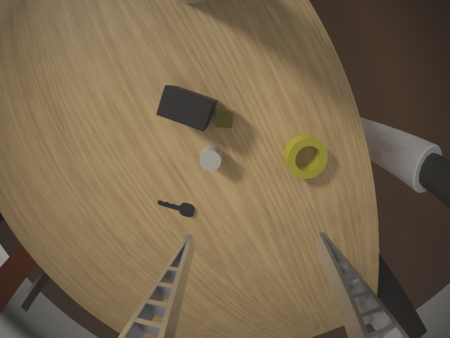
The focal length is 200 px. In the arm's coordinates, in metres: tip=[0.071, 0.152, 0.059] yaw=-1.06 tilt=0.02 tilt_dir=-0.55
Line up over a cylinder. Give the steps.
Cylinder: at (211, 158)
Spot straight below the gripper: (247, 166)
Offset right in the picture ≈ -0.040 m
Offset up in the picture ≈ 0.018 m
Picture right, in the arm's axes = (cos(yaw), sin(yaw)) = (cos(-1.06), sin(-1.06)) = (0.489, -0.872)
Picture up, in the arm's axes = (-sin(yaw), cos(yaw)) = (0.872, 0.489)
Move = offset right * picture right + offset up * picture up = -0.040 * (0.489, -0.872) + 0.018 * (0.872, 0.489) = (-0.004, 0.044) m
New position = tip + move = (0.071, 0.152) + (-0.004, 0.044) = (0.067, 0.196) m
Length of the move = sqrt((-0.004)^2 + 0.044^2) = 0.044 m
Lined up before moving (within 0.02 m)? 0.044 >= 0.02, so no
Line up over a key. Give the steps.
Key: at (182, 208)
Spot straight below the gripper: (247, 166)
Offset right in the picture ≈ -0.089 m
Offset up in the picture ≈ -0.061 m
Picture right, in the arm's axes = (cos(yaw), sin(yaw)) = (cos(-1.06), sin(-1.06)) = (0.489, -0.872)
Picture up, in the arm's axes = (-sin(yaw), cos(yaw)) = (0.872, 0.489)
Move = offset right * picture right + offset up * picture up = -0.089 * (0.489, -0.872) + (-0.061) * (0.872, 0.489) = (-0.097, 0.048) m
New position = tip + move = (0.071, 0.152) + (-0.097, 0.048) = (-0.026, 0.200) m
Length of the move = sqrt((-0.097)^2 + 0.048^2) = 0.108 m
Lined up before moving (within 0.02 m)? 0.108 >= 0.02, so no
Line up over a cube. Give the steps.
Cube: at (223, 118)
Spot straight below the gripper: (247, 166)
Offset right in the picture ≈ -0.025 m
Offset up in the picture ≈ 0.061 m
Picture right, in the arm's axes = (cos(yaw), sin(yaw)) = (cos(-1.06), sin(-1.06)) = (0.489, -0.872)
Picture up, in the arm's axes = (-sin(yaw), cos(yaw)) = (0.872, 0.489)
Move = offset right * picture right + offset up * picture up = -0.025 * (0.489, -0.872) + 0.061 * (0.872, 0.489) = (0.041, 0.052) m
New position = tip + move = (0.071, 0.152) + (0.041, 0.052) = (0.112, 0.204) m
Length of the move = sqrt(0.041^2 + 0.052^2) = 0.066 m
Lined up before moving (within 0.02 m)? 0.066 >= 0.02, so no
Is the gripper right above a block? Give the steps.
Block: at (186, 107)
Spot straight below the gripper: (247, 166)
Offset right in the picture ≈ -0.060 m
Offset up in the picture ≈ 0.076 m
Picture right, in the arm's axes = (cos(yaw), sin(yaw)) = (cos(-1.06), sin(-1.06)) = (0.489, -0.872)
Picture up, in the arm's axes = (-sin(yaw), cos(yaw)) = (0.872, 0.489)
Move = offset right * picture right + offset up * picture up = -0.060 * (0.489, -0.872) + 0.076 * (0.872, 0.489) = (0.037, 0.089) m
New position = tip + move = (0.071, 0.152) + (0.037, 0.089) = (0.108, 0.241) m
Length of the move = sqrt(0.037^2 + 0.089^2) = 0.096 m
Lined up (within 0.02 m)? 0.096 >= 0.02, so no
